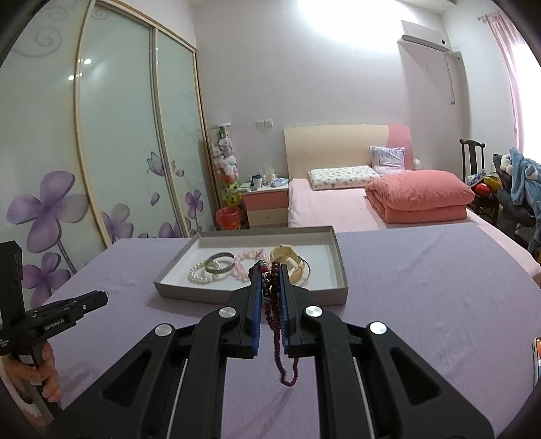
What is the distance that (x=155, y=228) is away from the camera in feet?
4.419

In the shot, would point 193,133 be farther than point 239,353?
Yes

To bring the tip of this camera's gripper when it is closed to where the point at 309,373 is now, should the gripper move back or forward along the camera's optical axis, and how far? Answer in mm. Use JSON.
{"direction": "forward", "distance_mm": 53}

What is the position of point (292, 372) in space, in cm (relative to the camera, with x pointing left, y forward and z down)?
(-2.5, 18.7, 17.3)

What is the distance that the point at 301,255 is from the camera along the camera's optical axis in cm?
41.3

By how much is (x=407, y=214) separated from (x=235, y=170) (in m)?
1.733

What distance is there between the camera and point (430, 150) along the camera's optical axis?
191.1 cm

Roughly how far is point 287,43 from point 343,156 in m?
1.463

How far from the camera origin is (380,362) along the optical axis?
0.144ft

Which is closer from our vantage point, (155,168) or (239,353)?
(239,353)

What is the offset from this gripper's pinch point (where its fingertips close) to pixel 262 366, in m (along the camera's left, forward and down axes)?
(0.010, 0.071, 0.136)

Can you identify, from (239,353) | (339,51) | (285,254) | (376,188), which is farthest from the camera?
(339,51)

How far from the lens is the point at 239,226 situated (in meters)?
2.172

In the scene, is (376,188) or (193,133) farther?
(193,133)

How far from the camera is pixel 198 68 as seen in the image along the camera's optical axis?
189.2 centimetres

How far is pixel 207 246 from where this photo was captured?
1.608 feet

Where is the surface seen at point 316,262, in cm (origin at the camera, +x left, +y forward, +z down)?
(-8.7, 38.3, 8.2)

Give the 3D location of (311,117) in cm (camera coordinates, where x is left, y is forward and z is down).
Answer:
(-44.4, 201.5, -109.1)

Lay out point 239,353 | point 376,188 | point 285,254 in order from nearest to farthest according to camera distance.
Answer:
1. point 239,353
2. point 285,254
3. point 376,188

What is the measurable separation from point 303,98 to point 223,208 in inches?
60.87

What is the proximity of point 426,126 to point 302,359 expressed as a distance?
2781mm

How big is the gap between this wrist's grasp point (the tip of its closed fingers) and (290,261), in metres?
0.245

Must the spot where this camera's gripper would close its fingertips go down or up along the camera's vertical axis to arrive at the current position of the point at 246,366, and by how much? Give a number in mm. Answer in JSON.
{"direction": "down", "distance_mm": 138}

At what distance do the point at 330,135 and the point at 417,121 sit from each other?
3.789 feet

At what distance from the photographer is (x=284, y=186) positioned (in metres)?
2.030

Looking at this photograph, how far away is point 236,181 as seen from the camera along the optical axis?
2231 mm

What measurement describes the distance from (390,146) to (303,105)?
1057 mm
